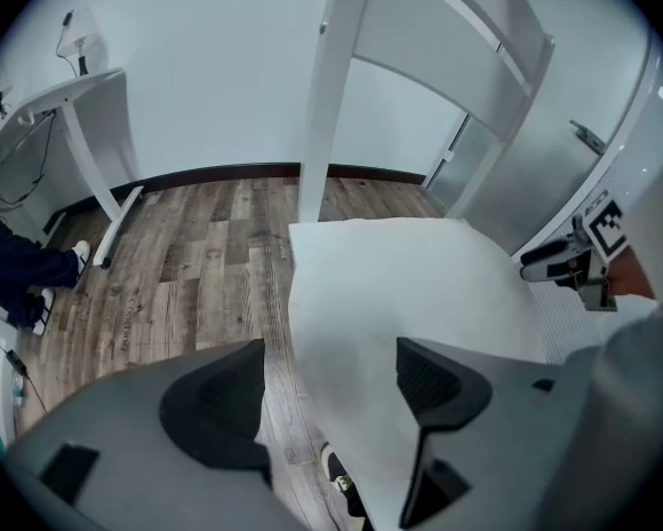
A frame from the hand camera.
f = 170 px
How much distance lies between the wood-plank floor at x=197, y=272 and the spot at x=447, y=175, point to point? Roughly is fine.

1860 millimetres.

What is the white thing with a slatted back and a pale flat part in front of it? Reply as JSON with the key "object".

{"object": "chair"}

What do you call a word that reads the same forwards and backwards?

A palindrome

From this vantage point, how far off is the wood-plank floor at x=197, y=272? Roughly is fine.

621 millimetres.

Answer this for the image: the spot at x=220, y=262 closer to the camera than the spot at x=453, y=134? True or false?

True.

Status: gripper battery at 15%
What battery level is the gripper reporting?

15%

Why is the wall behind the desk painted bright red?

The wall behind the desk is actually white, not red.

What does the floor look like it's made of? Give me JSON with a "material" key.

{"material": "wood or wood-look planks"}

